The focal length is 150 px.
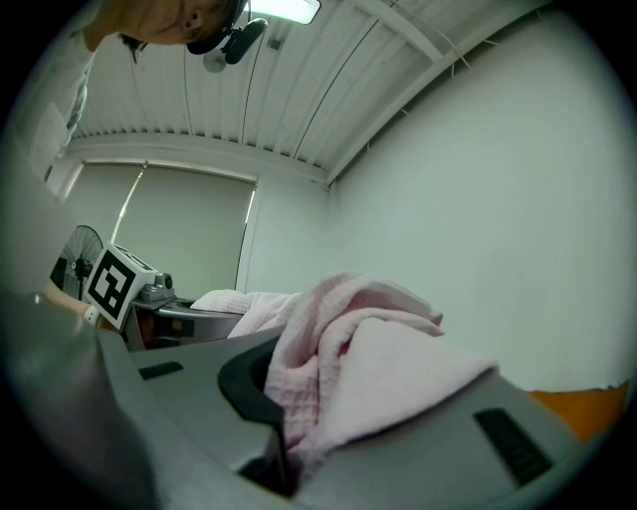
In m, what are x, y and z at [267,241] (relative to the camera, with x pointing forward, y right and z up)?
(1.558, -0.577, 0.109)

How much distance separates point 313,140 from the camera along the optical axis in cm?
155.4

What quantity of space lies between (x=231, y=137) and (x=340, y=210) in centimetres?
167.8

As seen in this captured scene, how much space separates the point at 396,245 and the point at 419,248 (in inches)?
7.38

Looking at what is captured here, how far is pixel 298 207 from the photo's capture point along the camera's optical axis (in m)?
1.806

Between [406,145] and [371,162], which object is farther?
[371,162]

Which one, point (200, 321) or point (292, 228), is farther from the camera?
point (292, 228)

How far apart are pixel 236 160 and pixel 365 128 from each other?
1558 millimetres

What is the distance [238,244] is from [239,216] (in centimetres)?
34.6

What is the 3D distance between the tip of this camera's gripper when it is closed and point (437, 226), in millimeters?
964

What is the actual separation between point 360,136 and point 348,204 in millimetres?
737

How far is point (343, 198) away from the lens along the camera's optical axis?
1769mm

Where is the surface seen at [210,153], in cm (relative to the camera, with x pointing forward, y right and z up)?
(142.7, -137.7, 121.9)

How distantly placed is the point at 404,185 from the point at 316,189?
126.3cm

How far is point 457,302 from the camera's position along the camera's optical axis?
1.919 feet

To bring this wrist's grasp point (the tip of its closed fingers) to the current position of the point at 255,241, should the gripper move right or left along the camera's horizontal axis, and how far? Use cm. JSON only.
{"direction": "left", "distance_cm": 68.4}

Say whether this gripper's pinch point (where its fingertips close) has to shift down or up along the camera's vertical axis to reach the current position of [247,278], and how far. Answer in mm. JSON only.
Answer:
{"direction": "down", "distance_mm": 211}

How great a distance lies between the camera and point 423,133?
32.51 inches

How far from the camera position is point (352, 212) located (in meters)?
1.564

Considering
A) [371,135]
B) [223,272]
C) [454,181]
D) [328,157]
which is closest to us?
[454,181]

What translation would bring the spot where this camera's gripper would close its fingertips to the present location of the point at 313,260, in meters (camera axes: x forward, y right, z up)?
(1.620, -0.085, -0.049)

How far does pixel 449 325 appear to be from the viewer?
59.4 cm

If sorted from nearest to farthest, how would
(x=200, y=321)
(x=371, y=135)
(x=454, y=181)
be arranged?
1. (x=200, y=321)
2. (x=454, y=181)
3. (x=371, y=135)

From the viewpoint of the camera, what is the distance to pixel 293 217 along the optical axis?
1.748m

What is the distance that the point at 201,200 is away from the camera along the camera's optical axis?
1.489 metres

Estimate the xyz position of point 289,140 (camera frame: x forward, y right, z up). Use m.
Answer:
(1.564, -0.387, 1.343)

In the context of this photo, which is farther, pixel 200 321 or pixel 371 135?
pixel 371 135
